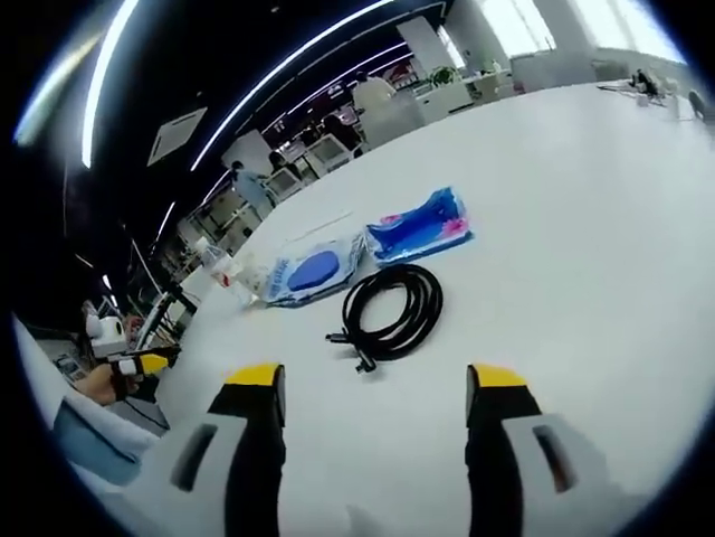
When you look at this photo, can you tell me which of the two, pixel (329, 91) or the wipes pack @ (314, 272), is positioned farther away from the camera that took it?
pixel (329, 91)
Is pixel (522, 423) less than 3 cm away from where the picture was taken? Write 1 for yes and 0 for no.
0
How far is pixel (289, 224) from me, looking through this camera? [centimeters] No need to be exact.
76
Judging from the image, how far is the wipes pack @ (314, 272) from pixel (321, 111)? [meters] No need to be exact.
3.40
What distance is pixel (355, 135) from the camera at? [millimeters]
2687
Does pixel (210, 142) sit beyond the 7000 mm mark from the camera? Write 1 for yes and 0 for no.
0
